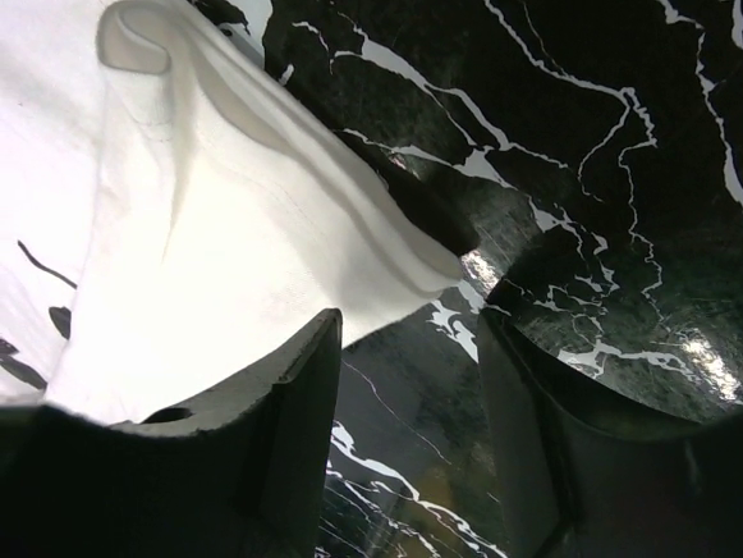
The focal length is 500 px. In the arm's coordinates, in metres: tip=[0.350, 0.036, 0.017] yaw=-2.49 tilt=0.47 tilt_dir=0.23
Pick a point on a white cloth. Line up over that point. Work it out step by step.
White cloth: at (209, 218)
Where the gripper would land: (408, 321)
Gap right in the image: about -0.073 m
Gap up in the image: about 0.017 m
Image right, in the arm's axes = (cos(yaw), sin(yaw)) = (cos(-2.49), sin(-2.49)) = (-0.795, -0.606)
Image up, in the arm's axes = (-sin(yaw), cos(yaw)) = (0.606, -0.795)
Move = gap right * image right + gap up * image up = -0.073 * (-0.795, -0.606) + 0.017 * (0.606, -0.795) = (0.068, 0.031) m
Goal = tip + move = (0.350, 0.036) + (0.068, 0.031) = (0.418, 0.067) m
Length of the move = sqrt(0.068^2 + 0.031^2) = 0.075 m
Lined up to begin with (within 0.02 m)? 0.075 >= 0.02, so no
